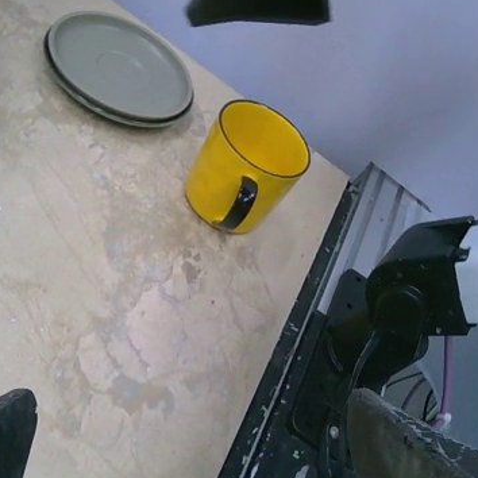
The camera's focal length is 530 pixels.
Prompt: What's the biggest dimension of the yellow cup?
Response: 11.5 centimetres

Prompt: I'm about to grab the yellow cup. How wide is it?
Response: 8.1 centimetres

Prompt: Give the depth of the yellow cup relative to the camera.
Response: 43.8 centimetres

